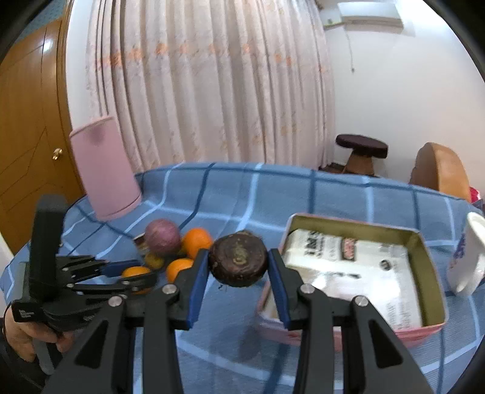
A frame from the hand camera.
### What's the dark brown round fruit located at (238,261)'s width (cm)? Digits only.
3.6

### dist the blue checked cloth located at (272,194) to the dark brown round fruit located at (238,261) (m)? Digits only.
0.227

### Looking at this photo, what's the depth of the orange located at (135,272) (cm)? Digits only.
19.3

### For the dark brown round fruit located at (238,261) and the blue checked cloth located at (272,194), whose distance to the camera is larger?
blue checked cloth

